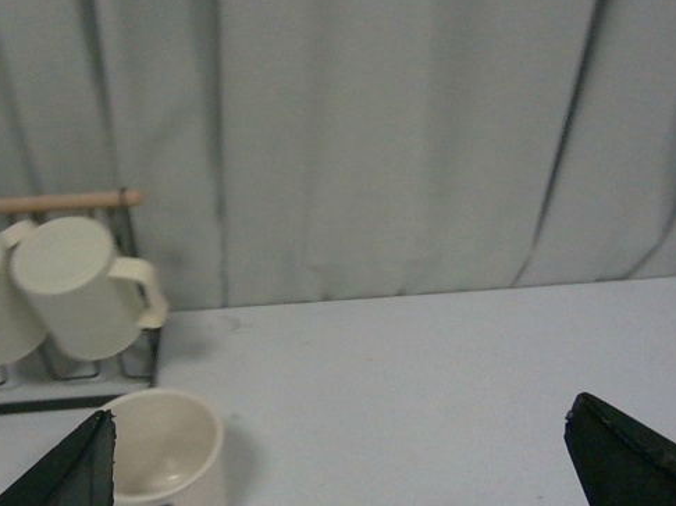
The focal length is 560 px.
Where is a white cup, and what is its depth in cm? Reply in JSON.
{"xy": [70, 270], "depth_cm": 40.0}
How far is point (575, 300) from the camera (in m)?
0.628
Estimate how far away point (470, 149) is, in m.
0.521
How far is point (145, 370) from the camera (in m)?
0.531
